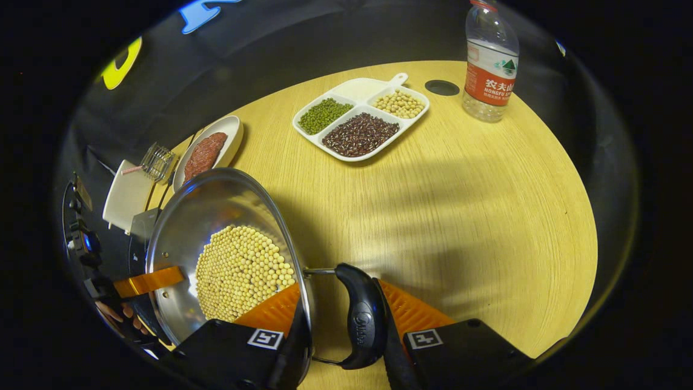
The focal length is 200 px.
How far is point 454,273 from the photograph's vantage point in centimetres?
12.4

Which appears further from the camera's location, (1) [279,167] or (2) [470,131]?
(1) [279,167]

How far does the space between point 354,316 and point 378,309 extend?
13 millimetres

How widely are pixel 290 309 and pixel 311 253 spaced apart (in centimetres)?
8.0

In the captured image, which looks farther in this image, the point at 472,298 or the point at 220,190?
the point at 220,190

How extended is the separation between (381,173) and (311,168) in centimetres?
8.3

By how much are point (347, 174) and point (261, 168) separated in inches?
5.30

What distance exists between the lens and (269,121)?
0.324 m

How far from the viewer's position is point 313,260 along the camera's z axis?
0.166 metres

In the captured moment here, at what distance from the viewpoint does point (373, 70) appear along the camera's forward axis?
0.333m

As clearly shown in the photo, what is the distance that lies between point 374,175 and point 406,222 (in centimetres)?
6.4

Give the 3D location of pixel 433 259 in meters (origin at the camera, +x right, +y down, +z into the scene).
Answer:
(0.069, 0.058, 0.136)

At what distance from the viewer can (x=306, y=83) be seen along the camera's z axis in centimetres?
37.7

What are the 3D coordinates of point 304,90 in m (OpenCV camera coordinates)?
(-0.089, -0.257, 0.357)

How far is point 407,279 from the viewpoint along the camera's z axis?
134 millimetres

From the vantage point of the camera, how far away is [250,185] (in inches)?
6.00

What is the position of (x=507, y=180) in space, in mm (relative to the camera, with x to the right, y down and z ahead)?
(160, -18, 144)

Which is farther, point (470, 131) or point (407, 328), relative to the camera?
point (470, 131)

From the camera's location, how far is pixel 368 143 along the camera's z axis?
7.82 inches

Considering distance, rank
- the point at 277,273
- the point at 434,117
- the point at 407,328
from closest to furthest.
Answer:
the point at 407,328
the point at 277,273
the point at 434,117

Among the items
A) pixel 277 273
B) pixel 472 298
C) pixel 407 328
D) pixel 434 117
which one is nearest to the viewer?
pixel 407 328

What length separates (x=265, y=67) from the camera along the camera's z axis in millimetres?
337

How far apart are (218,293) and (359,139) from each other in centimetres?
27.1
